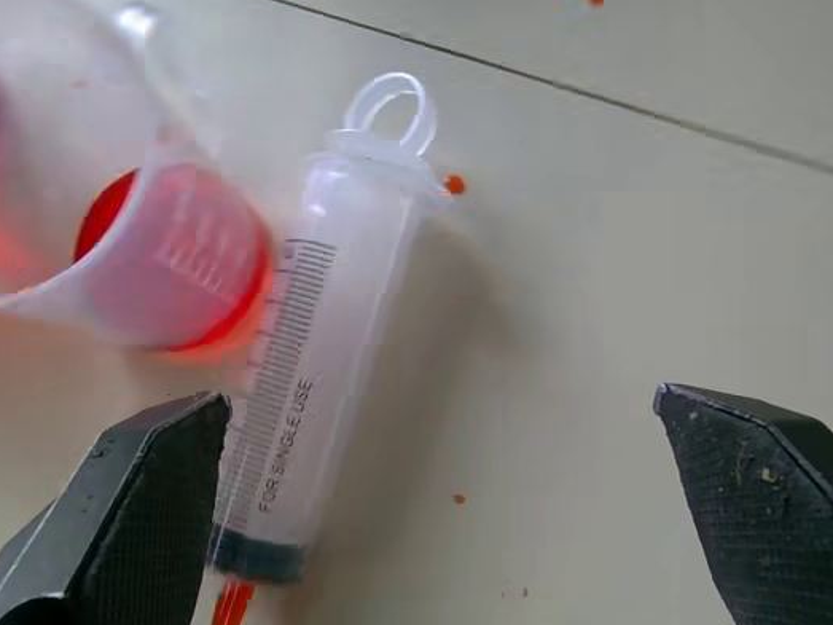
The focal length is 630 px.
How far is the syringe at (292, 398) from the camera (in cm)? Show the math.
True span ≈ 18.4 cm
Endpoints: (224, 573), (418, 80)
Apparent span = √((418 − 224)² + (573 − 80)²) = 530 px
Depth = focal length × true span ÷ apparent span = 630 × 18.4 ÷ 530 = 21.9 cm
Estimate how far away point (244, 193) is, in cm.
23.4
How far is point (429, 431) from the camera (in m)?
0.213
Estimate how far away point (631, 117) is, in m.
0.223
